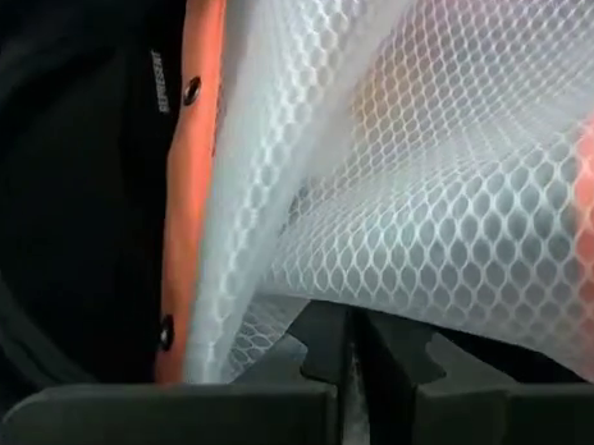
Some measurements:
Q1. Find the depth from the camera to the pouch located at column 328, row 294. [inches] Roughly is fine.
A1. 3 in.

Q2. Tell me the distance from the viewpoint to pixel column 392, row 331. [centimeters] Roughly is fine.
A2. 7 cm.

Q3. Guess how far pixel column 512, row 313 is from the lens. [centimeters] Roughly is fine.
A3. 8 cm.

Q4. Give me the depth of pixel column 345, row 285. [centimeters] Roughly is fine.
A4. 8 cm.

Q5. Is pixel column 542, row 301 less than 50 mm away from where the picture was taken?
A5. Nope.

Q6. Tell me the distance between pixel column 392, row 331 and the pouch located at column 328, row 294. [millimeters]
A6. 17 mm.

